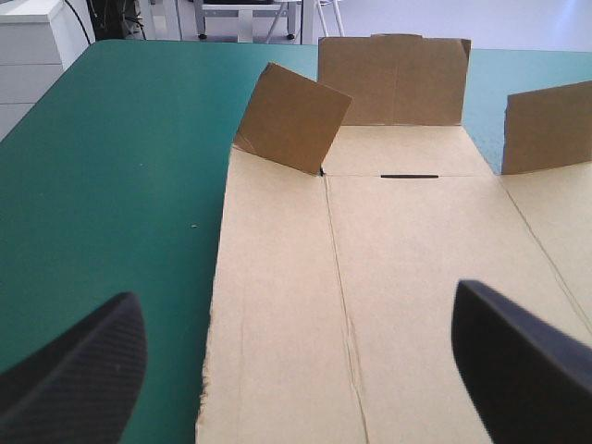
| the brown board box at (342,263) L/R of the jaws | right |
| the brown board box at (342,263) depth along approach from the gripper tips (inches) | 8.9 |
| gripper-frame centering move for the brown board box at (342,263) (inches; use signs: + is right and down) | (1.6, 4.2) |
